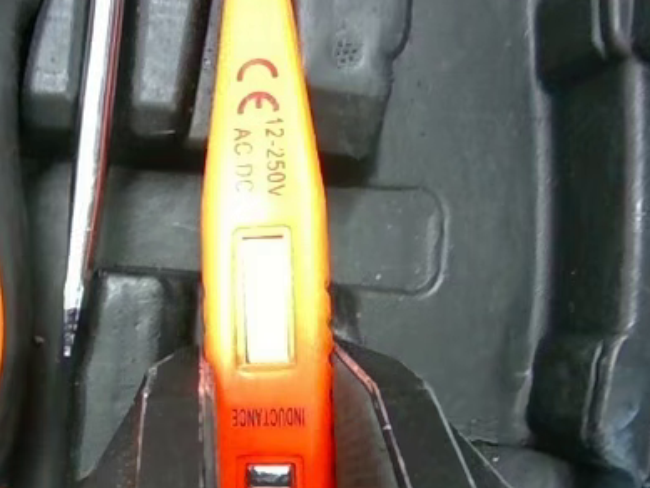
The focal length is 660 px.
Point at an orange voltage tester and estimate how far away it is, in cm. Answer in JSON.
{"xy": [263, 186], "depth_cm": 9.4}
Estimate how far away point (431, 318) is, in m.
0.12
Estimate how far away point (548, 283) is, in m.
0.12
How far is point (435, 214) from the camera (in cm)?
11.7
